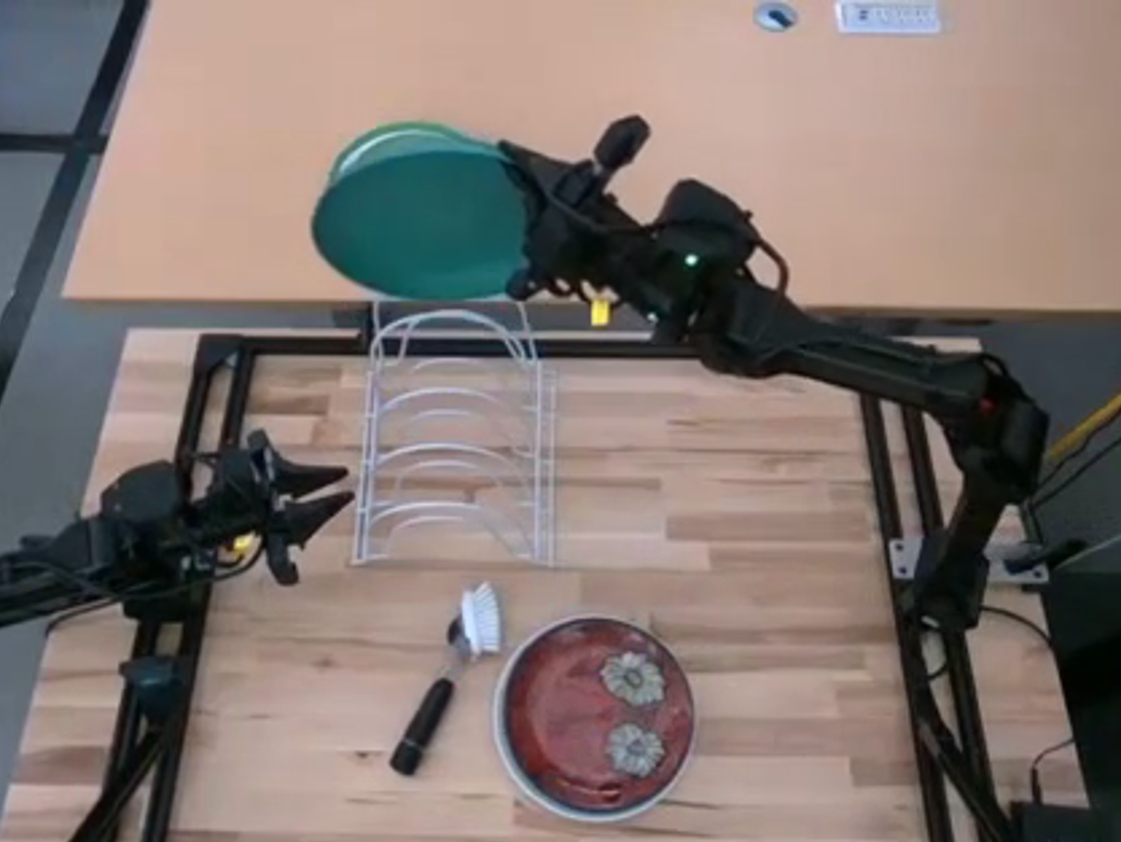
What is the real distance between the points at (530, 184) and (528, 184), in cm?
0.4
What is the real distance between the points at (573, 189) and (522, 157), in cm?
5.7
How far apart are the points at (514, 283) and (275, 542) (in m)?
0.351
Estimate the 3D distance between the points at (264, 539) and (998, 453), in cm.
67.4
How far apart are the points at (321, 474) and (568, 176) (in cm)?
42.7
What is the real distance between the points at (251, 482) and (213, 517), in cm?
6.6
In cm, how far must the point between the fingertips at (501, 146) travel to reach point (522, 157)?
2.8
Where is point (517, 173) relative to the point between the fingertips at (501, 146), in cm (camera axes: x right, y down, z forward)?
1.4, 2.6, -0.7
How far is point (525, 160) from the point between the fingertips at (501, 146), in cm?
3.2
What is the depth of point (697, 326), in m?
0.689
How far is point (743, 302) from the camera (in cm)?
70.5
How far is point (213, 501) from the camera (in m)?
0.887
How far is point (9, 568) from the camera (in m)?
0.861
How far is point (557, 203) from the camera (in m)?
0.740
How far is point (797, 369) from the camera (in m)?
0.717
